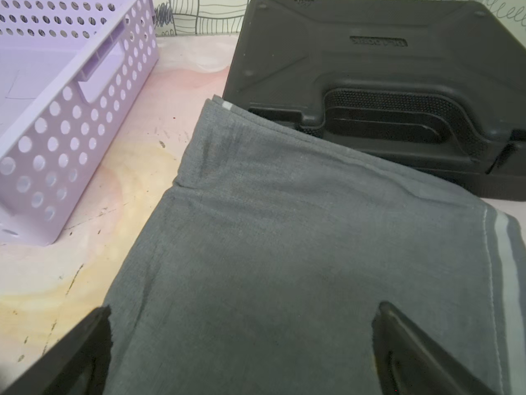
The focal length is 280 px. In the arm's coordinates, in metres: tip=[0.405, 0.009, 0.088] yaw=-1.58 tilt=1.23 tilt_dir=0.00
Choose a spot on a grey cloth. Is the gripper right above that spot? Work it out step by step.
Grey cloth: pixel (274, 239)
Where the gripper would land: (242, 363)
Gap right in the picture ≈ 0.022 m
Gap up in the picture ≈ 0.066 m
Picture right, in the arm's axes = (cos(yaw), sin(yaw)) = (cos(-1.58), sin(-1.58)) = (-0.009, -1.000)
Picture up, in the arm's axes = (-sin(yaw), cos(yaw)) = (1.000, -0.009)
Move = gap right · picture right + gap up · picture up = 0.022 · (-0.009, -1.000) + 0.066 · (1.000, -0.009) = (0.066, -0.023) m
Goal = tip + move = (0.405, 0.009) + (0.066, -0.023) = (0.471, -0.014) m
Length of the move = √(0.066² + (-0.023)²) = 0.070 m
Lined up (within 0.02 m)? 0.070 ≥ 0.02, so no
